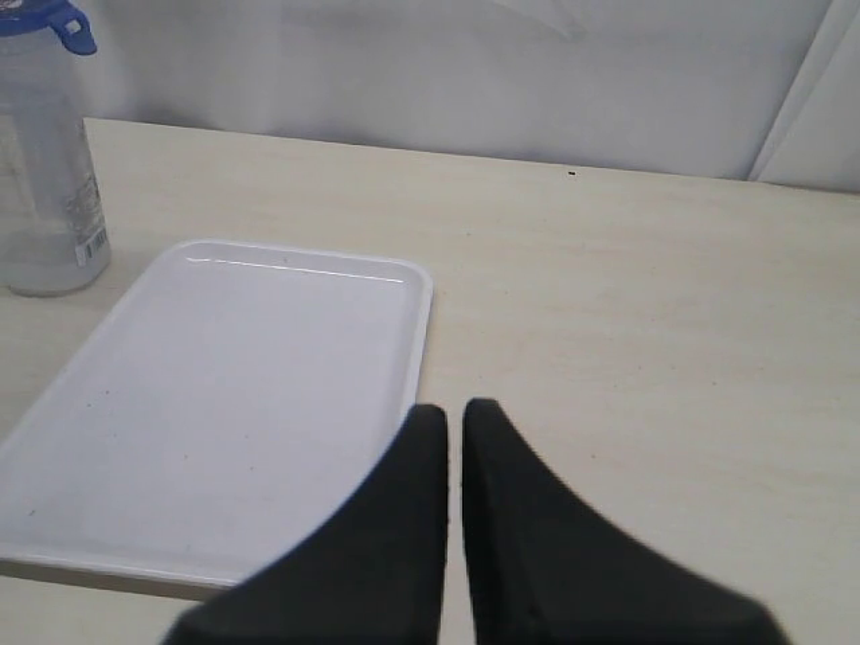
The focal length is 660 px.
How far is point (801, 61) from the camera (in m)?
0.607
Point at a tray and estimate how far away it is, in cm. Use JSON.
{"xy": [246, 383], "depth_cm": 37.5}
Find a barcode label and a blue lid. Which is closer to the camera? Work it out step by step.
Barcode label: at (88, 249), depth: about 43.2 cm
Blue lid: at (75, 39), depth: about 39.0 cm
Depths: 39.0 < 43.2
Closer to the camera: blue lid
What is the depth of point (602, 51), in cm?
61.4
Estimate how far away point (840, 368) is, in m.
0.430
